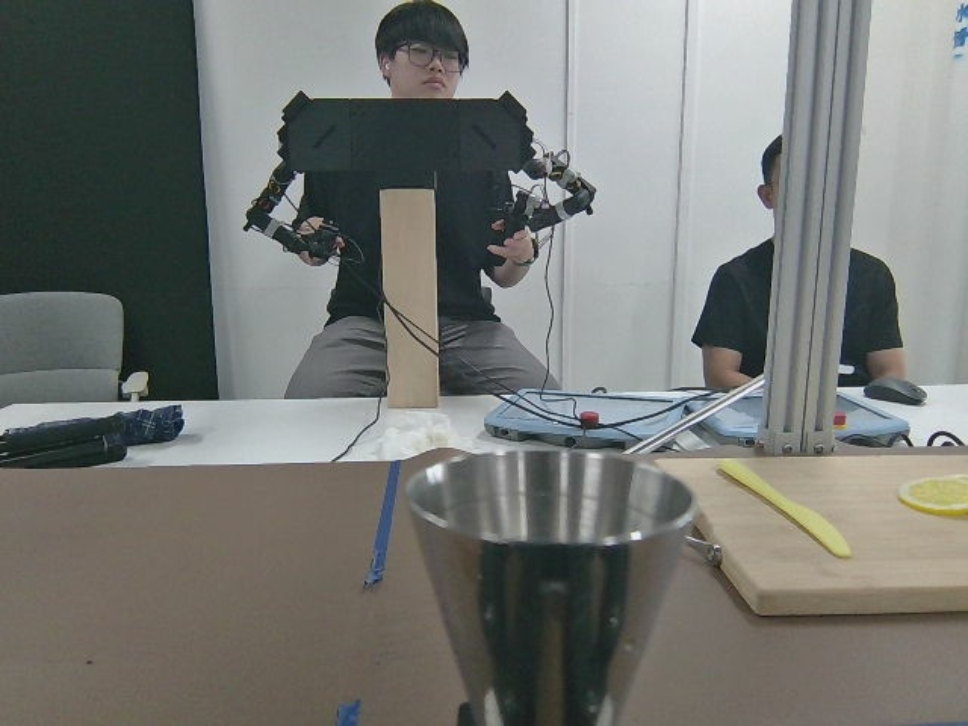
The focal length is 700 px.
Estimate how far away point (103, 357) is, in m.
2.265
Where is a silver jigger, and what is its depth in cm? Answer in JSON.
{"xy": [549, 548], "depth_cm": 13.0}
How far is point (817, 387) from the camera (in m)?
0.678
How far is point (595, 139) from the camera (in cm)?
251.3
